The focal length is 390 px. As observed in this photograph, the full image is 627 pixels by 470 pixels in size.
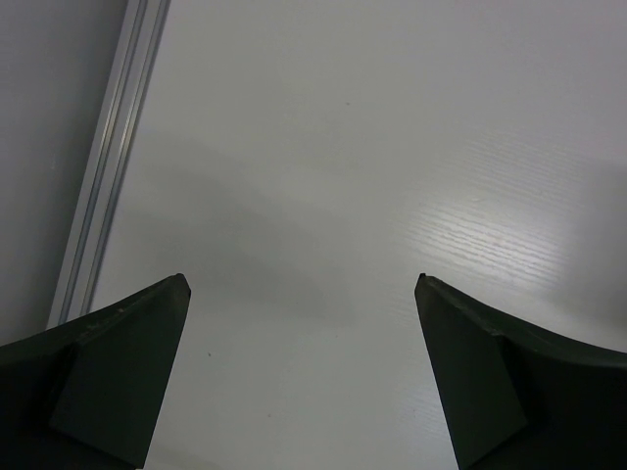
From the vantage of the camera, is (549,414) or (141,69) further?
(141,69)

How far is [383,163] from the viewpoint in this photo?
294 millimetres

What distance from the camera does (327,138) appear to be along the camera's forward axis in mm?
297

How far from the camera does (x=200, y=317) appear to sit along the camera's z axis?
0.31 m

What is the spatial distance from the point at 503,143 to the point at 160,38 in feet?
0.92

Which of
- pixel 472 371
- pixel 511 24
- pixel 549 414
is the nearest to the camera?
pixel 549 414

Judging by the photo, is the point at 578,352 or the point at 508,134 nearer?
the point at 578,352

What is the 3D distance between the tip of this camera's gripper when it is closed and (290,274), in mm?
157

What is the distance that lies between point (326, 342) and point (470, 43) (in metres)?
0.25

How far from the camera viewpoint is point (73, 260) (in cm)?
34.7

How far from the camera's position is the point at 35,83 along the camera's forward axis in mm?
331

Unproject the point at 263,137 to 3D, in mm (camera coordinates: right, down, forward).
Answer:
(-43, -77, 302)

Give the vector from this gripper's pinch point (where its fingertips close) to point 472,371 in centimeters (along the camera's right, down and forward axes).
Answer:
(4.6, 1.6, -5.3)

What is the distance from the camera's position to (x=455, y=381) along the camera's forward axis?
10.8cm

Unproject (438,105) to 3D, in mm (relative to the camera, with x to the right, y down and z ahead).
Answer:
(91, -98, 288)

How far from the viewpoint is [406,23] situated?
28.8 cm

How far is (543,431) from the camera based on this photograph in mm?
68

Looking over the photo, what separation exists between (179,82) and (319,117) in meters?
0.12

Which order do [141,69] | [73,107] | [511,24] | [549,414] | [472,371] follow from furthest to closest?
[73,107] → [141,69] → [511,24] → [472,371] → [549,414]

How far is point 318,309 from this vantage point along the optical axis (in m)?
0.30

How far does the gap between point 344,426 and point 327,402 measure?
23 mm

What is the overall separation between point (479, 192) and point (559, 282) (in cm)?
9.0

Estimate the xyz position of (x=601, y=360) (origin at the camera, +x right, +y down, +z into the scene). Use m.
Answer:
(0.047, 0.021, 0.063)

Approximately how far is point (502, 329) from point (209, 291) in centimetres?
26.0

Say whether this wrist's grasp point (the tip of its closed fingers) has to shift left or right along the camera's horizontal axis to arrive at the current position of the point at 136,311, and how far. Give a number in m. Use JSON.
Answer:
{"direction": "left", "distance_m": 0.043}

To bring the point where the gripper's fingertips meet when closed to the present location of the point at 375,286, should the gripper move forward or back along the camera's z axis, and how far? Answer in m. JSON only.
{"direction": "forward", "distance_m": 0.150}
